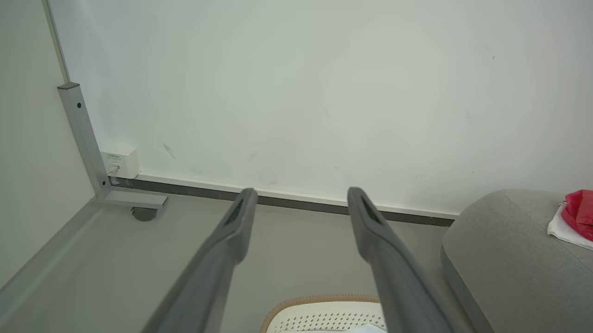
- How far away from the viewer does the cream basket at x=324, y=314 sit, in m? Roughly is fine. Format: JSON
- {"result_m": 0.45}
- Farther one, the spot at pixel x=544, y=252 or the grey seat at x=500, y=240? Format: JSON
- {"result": "grey seat at x=500, y=240"}
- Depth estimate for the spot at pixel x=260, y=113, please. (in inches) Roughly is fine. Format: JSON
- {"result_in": 26}
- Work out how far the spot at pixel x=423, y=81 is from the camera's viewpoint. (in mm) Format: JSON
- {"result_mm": 610}
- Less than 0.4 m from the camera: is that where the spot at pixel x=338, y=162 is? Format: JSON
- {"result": false}
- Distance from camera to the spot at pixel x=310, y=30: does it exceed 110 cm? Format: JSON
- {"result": false}
